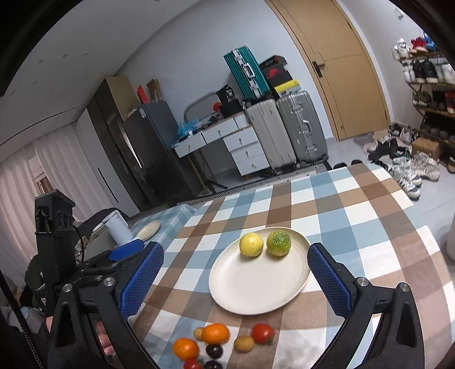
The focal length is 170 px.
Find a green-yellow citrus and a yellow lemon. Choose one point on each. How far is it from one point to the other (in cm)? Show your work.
Green-yellow citrus: at (279, 243), depth ≈ 29.7 cm
Yellow lemon: at (251, 244), depth ≈ 32.9 cm
Offset in the image plane ≈ 4.8 cm
Depth offset = 32.9 - 29.7 = 3.2 cm
Straight-line distance = sqrt(offset in the image plane^2 + depth offset^2) = sqrt(4.8^2 + 3.2^2) = 5.8 cm
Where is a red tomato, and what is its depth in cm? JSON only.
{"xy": [262, 333], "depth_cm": 17.5}
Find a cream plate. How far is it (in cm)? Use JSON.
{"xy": [256, 287], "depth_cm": 27.6}
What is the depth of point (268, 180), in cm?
186.1
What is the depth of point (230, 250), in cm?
37.0
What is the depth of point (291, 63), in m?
1.63
